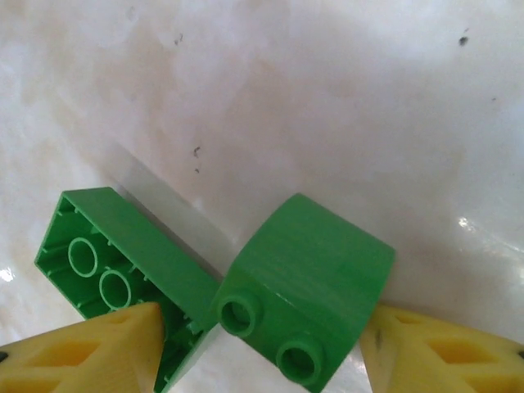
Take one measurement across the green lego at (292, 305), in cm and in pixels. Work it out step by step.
Real span ≈ 4.0 cm
Opposite edges: (263, 355), (343, 219)
Apparent span = √((343 - 263)² + (355 - 219)²) = 158 px
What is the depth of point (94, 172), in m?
0.13
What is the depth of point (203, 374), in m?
0.12
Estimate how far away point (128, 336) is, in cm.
7.2
